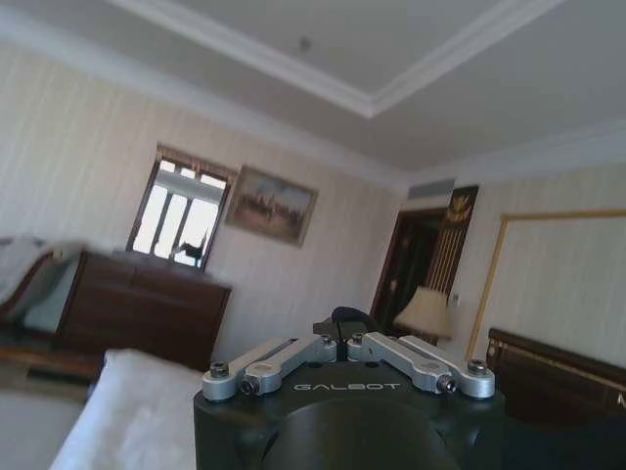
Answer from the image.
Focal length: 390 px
Which one is closer up, the point at 410,233 or the lamp seen at 424,310?
the lamp seen at 424,310
Is the painting seen at 271,204 set back farther from the camera than the dresser seen at 137,303? Return a boolean.
true
How far does the camera sit from the point at 135,124?
3.35 m
Give me the range from the camera to the point at 241,187.
3.64 m
How far away from the viewer does the point at 111,437 sit?
1.06 m
distance from the point at 111,437 to the point at 241,187?
2.79 m
What distance separates the point at 599,364 from the camera?
1.81 m
What distance separates the point at 501,117 from the camera?
2.45 m
